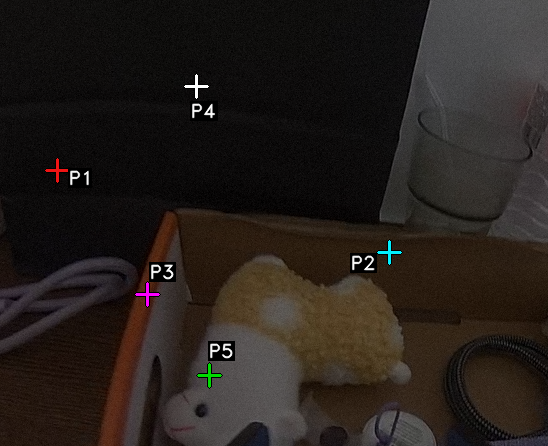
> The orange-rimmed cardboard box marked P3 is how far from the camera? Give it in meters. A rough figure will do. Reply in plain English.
Roughly 0.22 m from the viewpoint.
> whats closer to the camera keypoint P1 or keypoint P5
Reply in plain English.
Closer: keypoint P5
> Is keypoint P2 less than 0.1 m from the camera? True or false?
False.
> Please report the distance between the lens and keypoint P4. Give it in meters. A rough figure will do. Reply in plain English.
About 0.25 m from the camera.
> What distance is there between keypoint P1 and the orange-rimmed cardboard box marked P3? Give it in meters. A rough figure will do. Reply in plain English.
Roughly 0.13 m.
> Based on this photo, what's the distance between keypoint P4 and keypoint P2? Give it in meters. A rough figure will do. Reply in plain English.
Best guess: 0.15 m.
